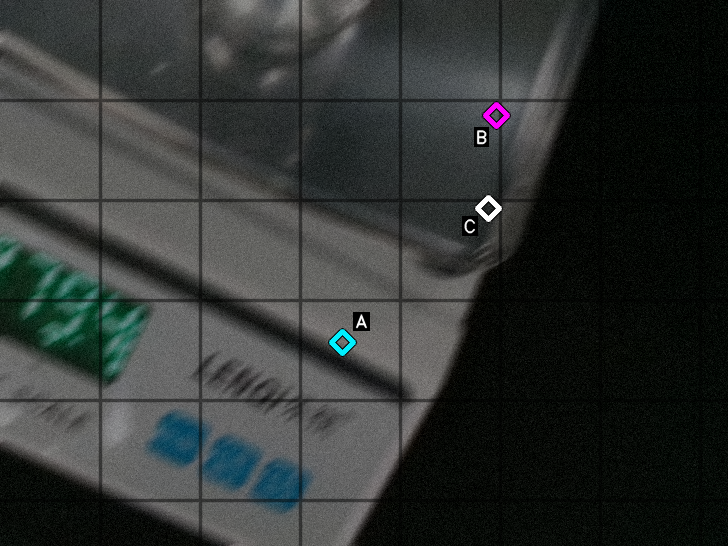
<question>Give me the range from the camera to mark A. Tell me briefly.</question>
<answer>The estimated depth of mark A from the camera is 7.5 in.</answer>
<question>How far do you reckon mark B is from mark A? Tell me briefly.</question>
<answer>The real-world distance between mark B and mark A is approximately 3.2 in.</answer>
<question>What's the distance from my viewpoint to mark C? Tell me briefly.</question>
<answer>The range from the camera to mark C is 7.8 in.</answer>
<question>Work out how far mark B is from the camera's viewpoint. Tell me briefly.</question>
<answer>In this image, the depth of mark B is roughly 8.1 in.</answer>
